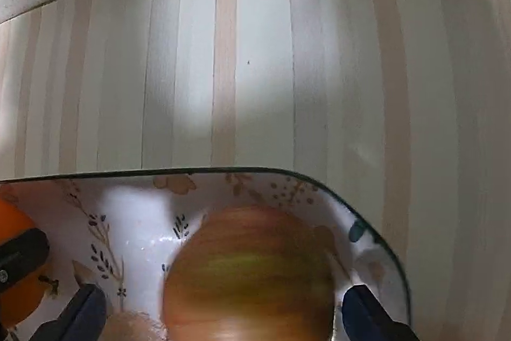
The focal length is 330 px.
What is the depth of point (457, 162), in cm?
13.0
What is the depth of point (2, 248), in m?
0.125
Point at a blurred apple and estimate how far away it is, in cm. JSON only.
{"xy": [250, 296], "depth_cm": 9.4}
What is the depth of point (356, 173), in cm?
14.3
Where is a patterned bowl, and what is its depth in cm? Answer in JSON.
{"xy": [382, 258], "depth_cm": 11.8}
